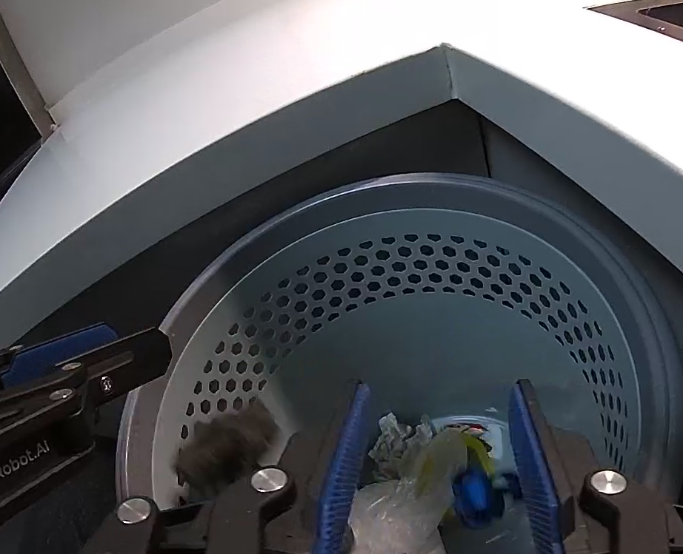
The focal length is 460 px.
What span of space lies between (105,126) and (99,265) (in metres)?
0.244

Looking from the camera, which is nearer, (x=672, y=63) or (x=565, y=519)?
(x=565, y=519)

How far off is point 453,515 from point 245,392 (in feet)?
0.667

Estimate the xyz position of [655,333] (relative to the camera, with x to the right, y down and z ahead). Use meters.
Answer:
(0.114, 0.021, 0.137)

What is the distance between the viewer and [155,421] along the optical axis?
0.231m

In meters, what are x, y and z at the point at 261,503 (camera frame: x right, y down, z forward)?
(-0.016, 0.039, 0.073)

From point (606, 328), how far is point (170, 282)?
0.254 metres

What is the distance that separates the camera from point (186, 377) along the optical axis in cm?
26.0

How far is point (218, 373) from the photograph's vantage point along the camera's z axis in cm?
28.0

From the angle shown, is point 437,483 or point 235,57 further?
point 235,57

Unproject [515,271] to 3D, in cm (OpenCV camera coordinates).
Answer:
(9.8, -0.3, 24.4)

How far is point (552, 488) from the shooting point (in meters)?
0.071

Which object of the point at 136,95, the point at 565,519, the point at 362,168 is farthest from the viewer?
the point at 136,95

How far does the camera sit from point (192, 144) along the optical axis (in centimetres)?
24.4

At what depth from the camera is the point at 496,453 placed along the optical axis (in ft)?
1.171

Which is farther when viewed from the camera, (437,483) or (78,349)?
(437,483)

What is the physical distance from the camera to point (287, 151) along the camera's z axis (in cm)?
24.8

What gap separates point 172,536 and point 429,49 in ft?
0.807

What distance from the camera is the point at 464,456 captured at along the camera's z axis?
32.9cm

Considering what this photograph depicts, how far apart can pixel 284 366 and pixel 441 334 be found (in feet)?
0.380

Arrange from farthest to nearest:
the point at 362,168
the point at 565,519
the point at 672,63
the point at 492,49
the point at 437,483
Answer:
the point at 437,483 > the point at 362,168 > the point at 492,49 > the point at 672,63 > the point at 565,519

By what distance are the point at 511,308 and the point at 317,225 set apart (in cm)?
13.1

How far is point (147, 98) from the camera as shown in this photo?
426 mm
